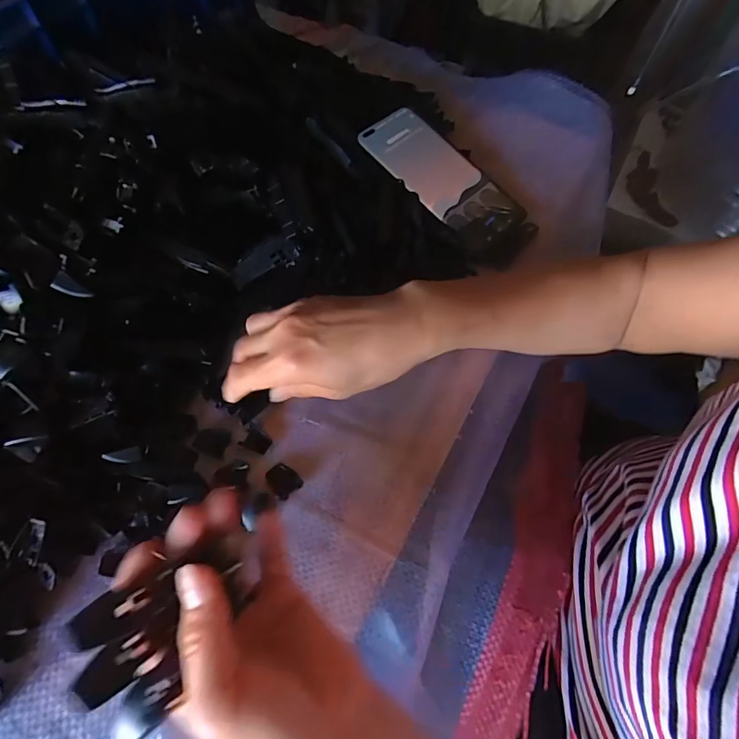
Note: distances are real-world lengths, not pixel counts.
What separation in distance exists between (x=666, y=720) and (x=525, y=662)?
144 mm

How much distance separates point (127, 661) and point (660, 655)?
236 mm

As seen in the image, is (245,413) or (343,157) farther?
(343,157)

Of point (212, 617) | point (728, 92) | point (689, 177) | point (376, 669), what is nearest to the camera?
point (212, 617)

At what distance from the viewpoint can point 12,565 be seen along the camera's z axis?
0.839 feet

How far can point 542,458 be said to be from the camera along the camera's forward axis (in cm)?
42.9

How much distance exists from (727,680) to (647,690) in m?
0.039

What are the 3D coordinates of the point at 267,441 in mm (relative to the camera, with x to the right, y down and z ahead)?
(-72, 51, 312)

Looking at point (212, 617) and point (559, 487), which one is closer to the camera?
point (212, 617)

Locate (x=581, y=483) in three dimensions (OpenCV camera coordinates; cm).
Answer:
(19.1, 10.2, 40.0)

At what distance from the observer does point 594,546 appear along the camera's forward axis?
32.0cm

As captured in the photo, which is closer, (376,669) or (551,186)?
(376,669)

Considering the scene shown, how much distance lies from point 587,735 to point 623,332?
0.280 m

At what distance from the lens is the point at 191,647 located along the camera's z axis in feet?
0.585

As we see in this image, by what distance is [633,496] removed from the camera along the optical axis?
32.2cm

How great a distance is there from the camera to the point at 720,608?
0.631ft

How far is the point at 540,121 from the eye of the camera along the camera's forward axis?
46.5 cm

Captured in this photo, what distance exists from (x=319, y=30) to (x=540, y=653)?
0.740 meters

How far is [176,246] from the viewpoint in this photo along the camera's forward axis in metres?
0.292

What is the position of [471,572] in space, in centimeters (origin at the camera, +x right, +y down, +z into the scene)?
(7.8, 15.5, 34.1)

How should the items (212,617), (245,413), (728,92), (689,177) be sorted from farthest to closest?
1. (689,177)
2. (728,92)
3. (245,413)
4. (212,617)

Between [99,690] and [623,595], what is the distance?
9.92 inches

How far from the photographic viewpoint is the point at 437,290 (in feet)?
0.879
